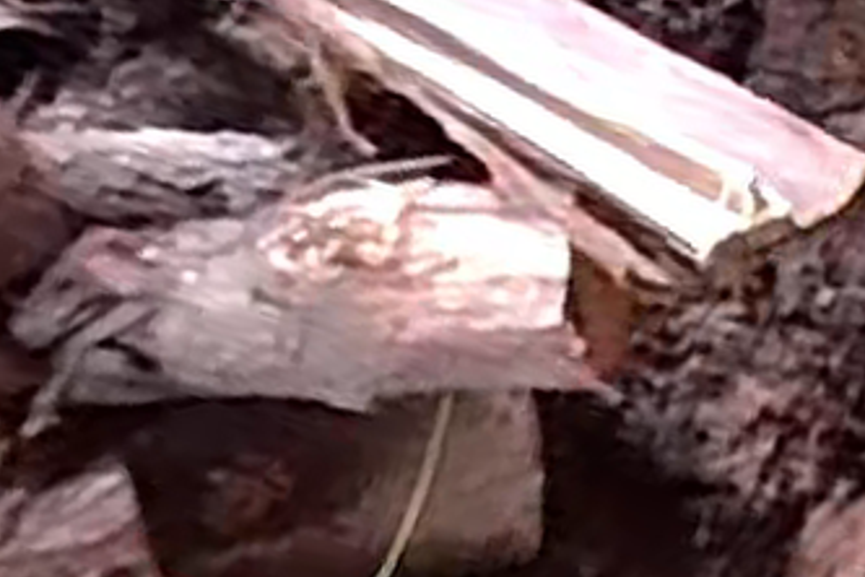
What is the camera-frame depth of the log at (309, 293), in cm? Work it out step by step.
Edges: (11, 320), (573, 320)
Physical size across the view ≈ 20.1 cm
Size in pixels = 573 - 11 = 562 px
Focal length ≈ 1920 px
Distance from the camera = focal length * physical size / size in pixels = 1920 * 20.1 / 562 = 68.7 cm
